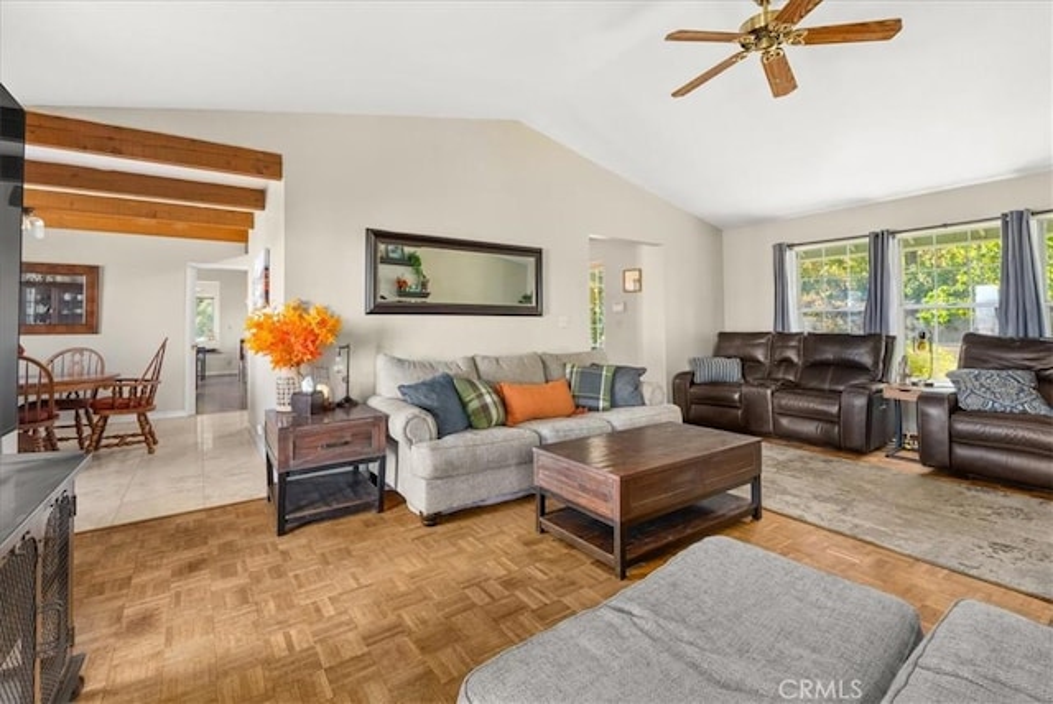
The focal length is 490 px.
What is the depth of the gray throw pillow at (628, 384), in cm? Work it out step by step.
Edge pixels: (628, 365), (628, 407)
Actual size ≈ 33.4 cm
Size in pixels = 407 - 365 = 42 px
Depth = focal length × actual size / size in pixels = 490 × 33.4 / 42 = 389.7 cm
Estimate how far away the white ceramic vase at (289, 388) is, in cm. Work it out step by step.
Edge pixels: (287, 370), (287, 411)
Actual size ≈ 26.9 cm
Size in pixels = 411 - 370 = 41 px
Depth = focal length × actual size / size in pixels = 490 × 26.9 / 41 = 321.5 cm
